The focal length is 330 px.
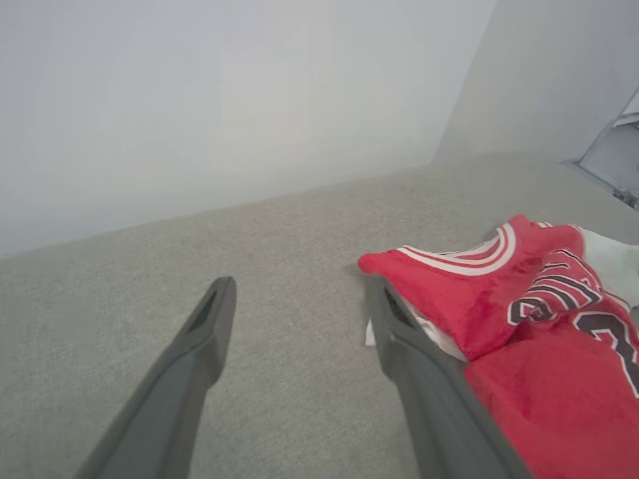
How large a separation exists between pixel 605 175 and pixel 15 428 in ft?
6.183

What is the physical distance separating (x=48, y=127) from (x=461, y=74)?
71.1 cm

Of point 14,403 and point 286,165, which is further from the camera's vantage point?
point 286,165

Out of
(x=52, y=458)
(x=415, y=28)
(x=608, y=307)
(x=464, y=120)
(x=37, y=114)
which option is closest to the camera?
(x=52, y=458)

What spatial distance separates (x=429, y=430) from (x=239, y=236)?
0.333 m

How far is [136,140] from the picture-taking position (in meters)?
0.446

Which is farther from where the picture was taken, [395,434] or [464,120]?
[464,120]

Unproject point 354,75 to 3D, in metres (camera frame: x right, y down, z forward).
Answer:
(0.058, -0.274, 0.558)

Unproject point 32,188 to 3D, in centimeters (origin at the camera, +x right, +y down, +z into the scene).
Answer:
(-38.2, -6.9, 41.5)

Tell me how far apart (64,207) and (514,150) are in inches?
47.24

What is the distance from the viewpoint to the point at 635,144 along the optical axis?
139.5cm

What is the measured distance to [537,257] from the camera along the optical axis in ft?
1.093

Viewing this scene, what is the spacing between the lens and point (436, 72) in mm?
642

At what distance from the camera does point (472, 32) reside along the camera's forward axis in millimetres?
621

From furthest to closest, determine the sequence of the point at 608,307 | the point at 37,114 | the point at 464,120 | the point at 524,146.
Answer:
the point at 524,146
the point at 464,120
the point at 37,114
the point at 608,307

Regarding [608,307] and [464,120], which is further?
[464,120]

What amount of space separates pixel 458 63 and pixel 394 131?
0.171 meters

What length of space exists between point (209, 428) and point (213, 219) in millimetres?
247

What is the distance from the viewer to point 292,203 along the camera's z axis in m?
0.443

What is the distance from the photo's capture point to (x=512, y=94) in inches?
35.02

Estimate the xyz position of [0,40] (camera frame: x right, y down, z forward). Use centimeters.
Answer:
(-32.9, -20.7, 31.6)

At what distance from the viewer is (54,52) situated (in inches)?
13.62

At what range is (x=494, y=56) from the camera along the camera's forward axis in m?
0.772
